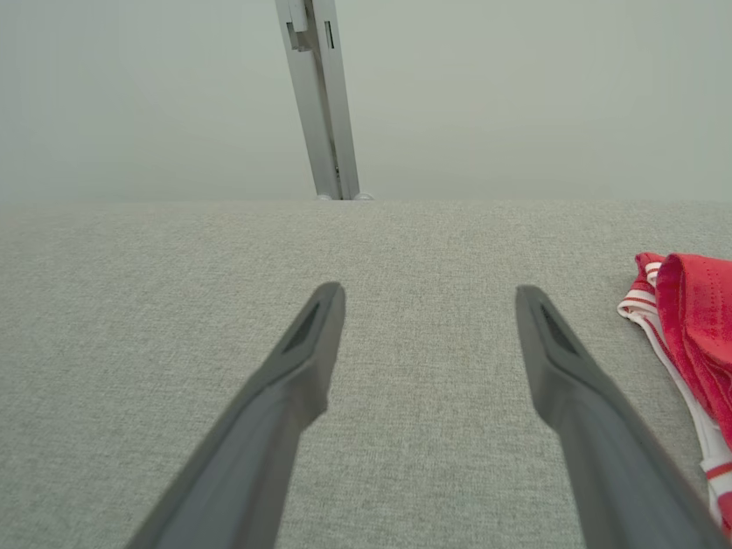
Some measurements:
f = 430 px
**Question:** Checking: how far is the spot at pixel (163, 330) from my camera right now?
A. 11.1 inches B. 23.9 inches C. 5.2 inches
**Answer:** A.

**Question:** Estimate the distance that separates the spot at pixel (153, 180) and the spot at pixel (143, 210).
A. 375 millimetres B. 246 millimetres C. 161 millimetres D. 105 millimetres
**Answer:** A.

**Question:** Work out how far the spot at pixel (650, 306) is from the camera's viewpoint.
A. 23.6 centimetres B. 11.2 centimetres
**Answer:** A.

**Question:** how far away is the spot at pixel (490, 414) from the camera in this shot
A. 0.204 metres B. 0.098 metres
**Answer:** A.

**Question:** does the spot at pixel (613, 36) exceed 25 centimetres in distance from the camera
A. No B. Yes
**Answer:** B.

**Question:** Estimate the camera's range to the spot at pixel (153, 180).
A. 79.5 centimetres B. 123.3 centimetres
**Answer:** A.

